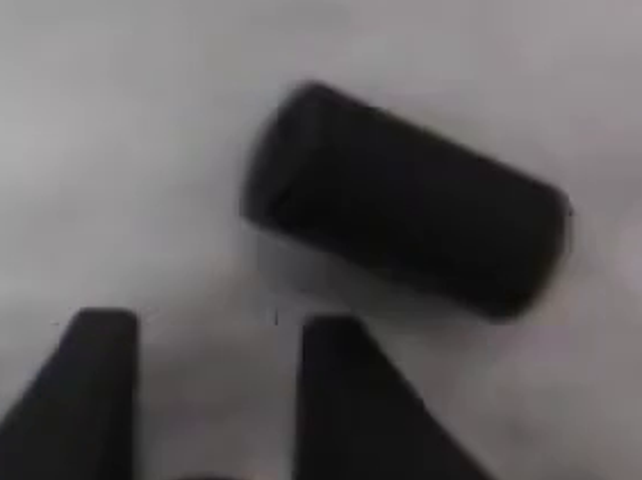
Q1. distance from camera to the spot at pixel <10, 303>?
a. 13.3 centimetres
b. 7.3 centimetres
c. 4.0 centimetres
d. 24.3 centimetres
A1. a

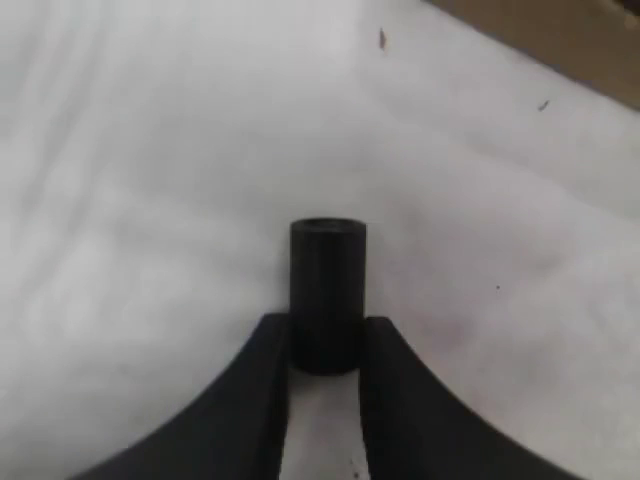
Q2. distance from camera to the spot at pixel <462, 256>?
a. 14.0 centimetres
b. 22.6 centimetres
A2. a

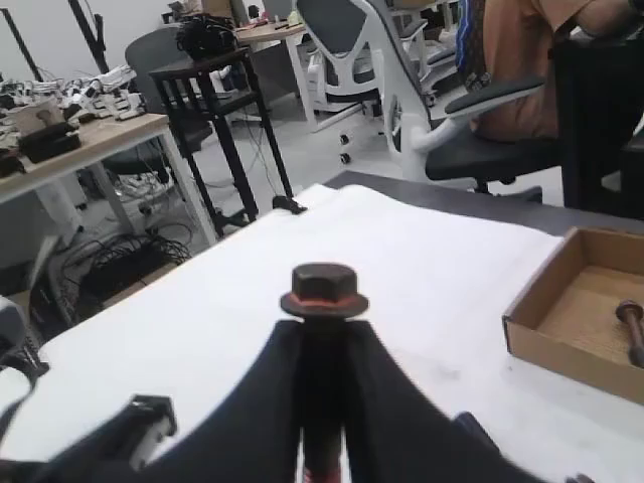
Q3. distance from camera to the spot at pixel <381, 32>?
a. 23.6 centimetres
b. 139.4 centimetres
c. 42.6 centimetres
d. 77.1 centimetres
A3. b

